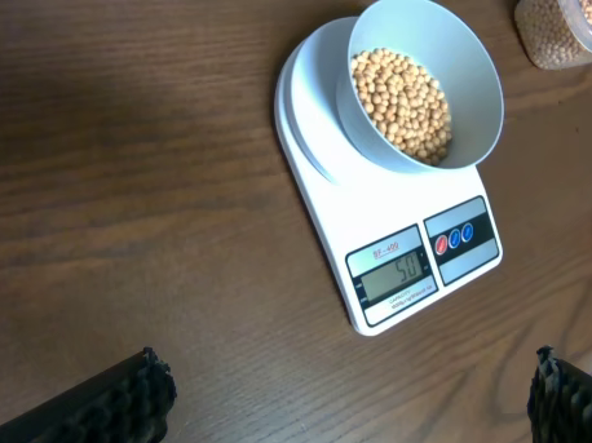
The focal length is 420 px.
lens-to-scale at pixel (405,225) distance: 31.7 cm.
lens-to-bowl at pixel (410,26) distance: 29.7 cm.
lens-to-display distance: 31.2 cm.
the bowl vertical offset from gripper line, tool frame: Up by 7.3 cm.
